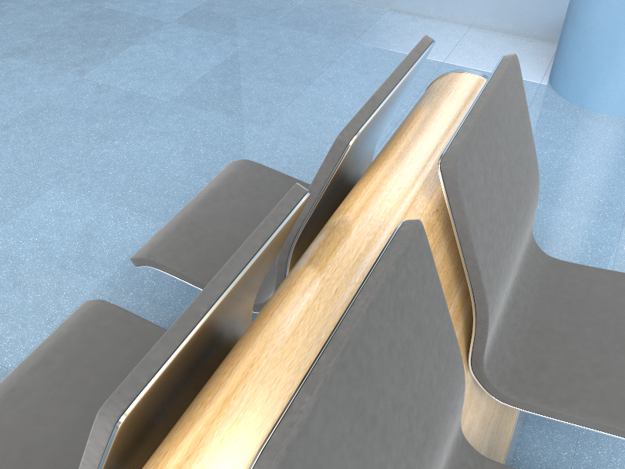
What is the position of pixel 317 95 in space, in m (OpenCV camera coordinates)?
(0.03, -0.64, 3.18)

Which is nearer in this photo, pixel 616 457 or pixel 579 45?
pixel 616 457

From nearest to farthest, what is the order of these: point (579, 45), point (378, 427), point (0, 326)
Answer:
point (378, 427) < point (0, 326) < point (579, 45)

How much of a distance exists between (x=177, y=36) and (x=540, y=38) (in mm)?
1949

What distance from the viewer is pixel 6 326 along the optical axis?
2037 mm

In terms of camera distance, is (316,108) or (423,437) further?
(316,108)

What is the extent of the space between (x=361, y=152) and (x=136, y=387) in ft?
2.96

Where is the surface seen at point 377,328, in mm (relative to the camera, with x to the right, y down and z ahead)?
(85, 123, 891)

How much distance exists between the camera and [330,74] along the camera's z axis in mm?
3352

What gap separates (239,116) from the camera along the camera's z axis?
119 inches

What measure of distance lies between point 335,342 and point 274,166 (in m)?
1.94

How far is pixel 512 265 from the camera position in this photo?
4.79ft

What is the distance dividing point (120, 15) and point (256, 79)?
42.1 inches

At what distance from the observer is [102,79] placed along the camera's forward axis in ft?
10.7

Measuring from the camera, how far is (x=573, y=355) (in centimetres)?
148

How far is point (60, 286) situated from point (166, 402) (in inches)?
50.1

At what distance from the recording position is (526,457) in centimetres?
172

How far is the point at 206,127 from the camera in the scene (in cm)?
294

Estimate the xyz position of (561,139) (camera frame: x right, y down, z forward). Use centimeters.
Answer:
(107, -41, 293)

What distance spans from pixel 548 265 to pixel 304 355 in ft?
3.22

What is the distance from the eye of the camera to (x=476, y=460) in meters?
1.27

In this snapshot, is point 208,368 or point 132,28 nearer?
point 208,368

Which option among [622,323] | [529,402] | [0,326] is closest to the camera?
[529,402]
